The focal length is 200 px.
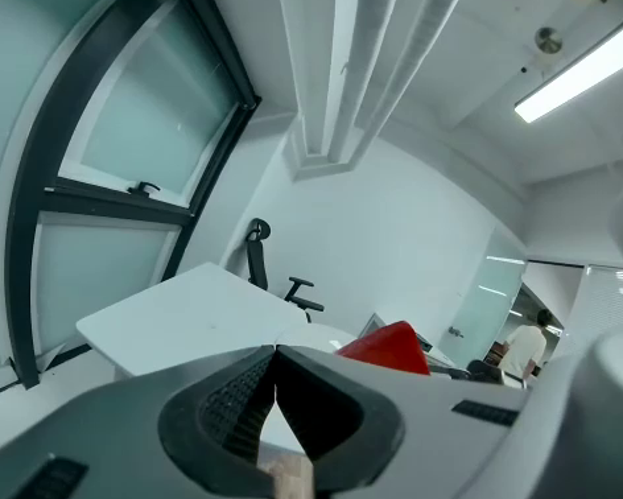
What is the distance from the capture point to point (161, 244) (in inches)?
38.19

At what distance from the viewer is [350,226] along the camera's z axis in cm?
206.4

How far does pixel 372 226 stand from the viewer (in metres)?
2.07

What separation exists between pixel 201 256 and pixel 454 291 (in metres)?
2.58

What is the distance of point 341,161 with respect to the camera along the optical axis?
6.725 feet

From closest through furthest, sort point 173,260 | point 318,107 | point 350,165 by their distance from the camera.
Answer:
point 173,260 → point 318,107 → point 350,165

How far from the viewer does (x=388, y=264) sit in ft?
6.86

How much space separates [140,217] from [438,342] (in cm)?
297.2

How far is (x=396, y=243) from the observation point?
208.5 centimetres

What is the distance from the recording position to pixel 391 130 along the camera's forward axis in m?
2.07

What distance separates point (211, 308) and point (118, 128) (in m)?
0.73

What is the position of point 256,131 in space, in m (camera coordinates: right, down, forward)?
(-0.308, -0.720, 1.063)

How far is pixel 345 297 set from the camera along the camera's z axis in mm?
2087

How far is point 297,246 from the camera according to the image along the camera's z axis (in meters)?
2.05

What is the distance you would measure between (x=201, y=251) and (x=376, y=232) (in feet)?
5.50

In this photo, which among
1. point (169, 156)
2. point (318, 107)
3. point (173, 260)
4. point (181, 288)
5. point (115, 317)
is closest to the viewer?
point (115, 317)

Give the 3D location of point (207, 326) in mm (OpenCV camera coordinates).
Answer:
(-286, 224, 495)

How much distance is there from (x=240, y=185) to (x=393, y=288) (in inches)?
71.80

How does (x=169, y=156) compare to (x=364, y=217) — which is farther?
(x=364, y=217)

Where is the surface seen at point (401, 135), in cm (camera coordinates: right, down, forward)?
(107.6, -128.3, 207.7)

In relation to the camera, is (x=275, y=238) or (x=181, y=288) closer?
(x=181, y=288)

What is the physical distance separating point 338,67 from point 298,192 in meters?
1.24

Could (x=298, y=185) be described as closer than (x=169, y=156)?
No
